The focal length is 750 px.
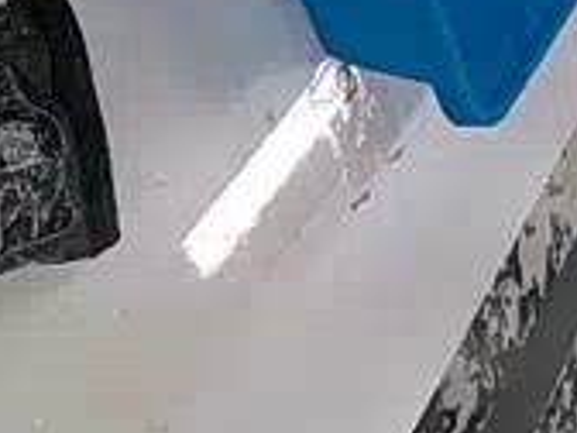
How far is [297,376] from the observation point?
1.075 feet

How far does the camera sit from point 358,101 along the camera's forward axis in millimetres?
346

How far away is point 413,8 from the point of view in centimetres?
29.1

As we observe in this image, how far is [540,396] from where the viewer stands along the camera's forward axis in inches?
94.81

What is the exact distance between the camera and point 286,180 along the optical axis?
31.2 centimetres

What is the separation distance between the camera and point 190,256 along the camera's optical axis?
0.275 metres

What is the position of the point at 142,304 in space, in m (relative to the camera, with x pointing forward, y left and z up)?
(0.260, 0.052, -0.031)

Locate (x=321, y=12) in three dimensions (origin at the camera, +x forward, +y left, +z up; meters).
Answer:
(0.314, -0.012, 0.085)

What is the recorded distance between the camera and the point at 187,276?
10.78 inches

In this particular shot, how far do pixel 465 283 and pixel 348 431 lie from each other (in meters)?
0.119

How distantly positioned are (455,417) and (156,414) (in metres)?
1.866

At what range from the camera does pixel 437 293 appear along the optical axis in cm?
41.1

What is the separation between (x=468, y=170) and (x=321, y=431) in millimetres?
169

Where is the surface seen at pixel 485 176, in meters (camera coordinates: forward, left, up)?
(0.441, -0.108, 0.023)

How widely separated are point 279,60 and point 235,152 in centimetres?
4.5

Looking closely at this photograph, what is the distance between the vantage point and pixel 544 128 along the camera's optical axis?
1.632 ft

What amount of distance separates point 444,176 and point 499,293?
1.828 metres

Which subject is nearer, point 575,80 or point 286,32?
point 286,32

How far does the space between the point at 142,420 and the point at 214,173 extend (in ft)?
0.309
